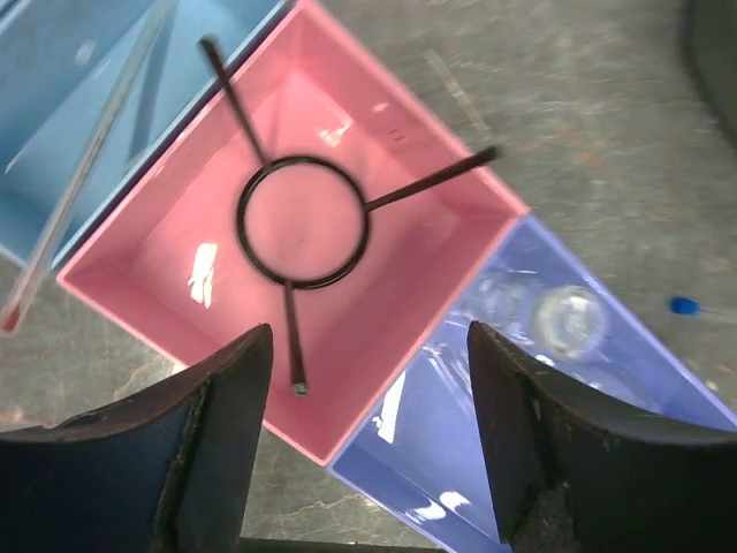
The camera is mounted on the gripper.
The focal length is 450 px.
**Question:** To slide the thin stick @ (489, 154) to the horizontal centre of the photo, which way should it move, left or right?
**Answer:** Left.

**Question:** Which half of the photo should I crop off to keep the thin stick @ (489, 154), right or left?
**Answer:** Left.

